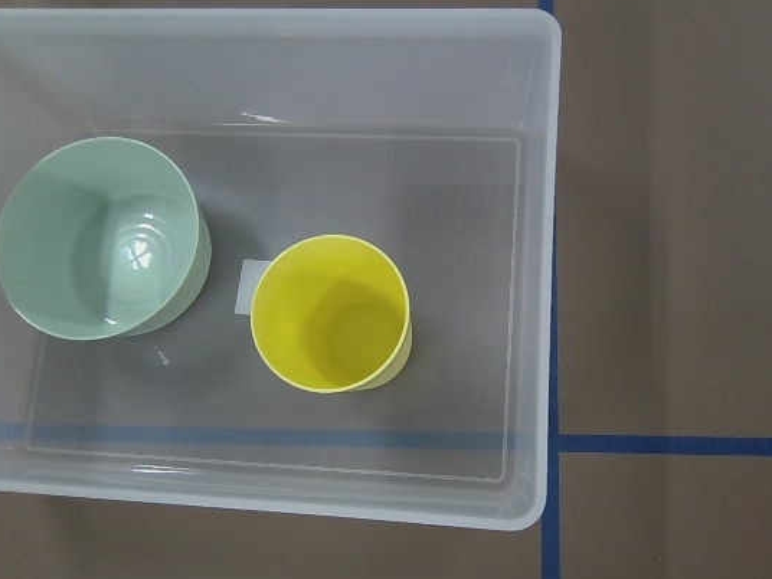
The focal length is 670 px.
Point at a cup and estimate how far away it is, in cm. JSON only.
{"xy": [101, 244], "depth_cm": 42.5}
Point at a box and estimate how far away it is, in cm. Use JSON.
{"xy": [399, 128], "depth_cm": 42.3}
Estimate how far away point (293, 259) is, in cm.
33.4
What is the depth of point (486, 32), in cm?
33.3
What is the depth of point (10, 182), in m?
0.40
